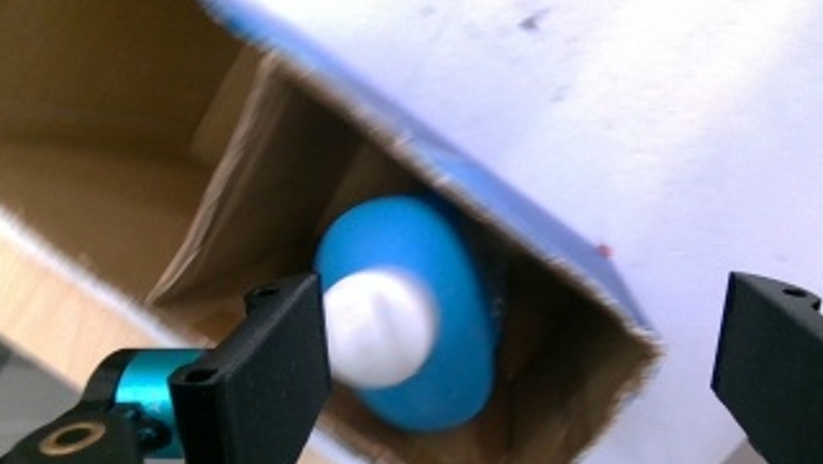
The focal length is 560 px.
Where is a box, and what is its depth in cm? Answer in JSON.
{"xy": [178, 147], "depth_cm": 32.8}
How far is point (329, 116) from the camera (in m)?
0.241
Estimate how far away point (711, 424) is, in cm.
35.2
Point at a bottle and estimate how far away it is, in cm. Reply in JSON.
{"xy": [408, 298], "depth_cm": 14.9}
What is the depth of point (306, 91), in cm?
19.5
